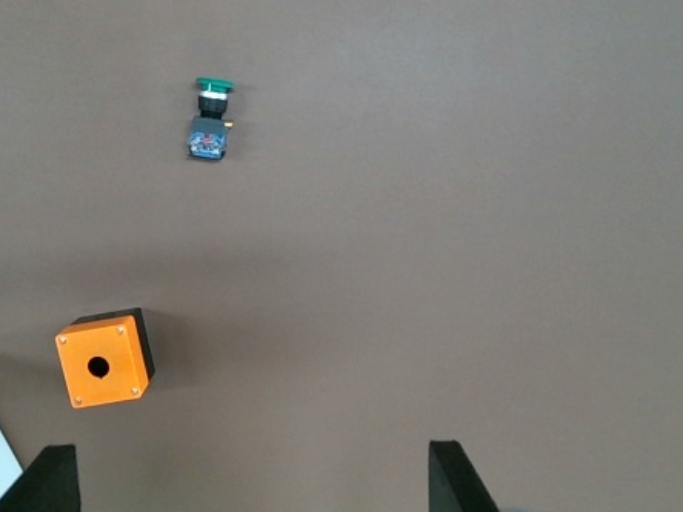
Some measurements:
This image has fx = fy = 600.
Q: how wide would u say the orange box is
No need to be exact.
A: 8 centimeters
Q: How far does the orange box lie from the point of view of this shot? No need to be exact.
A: 58 centimeters
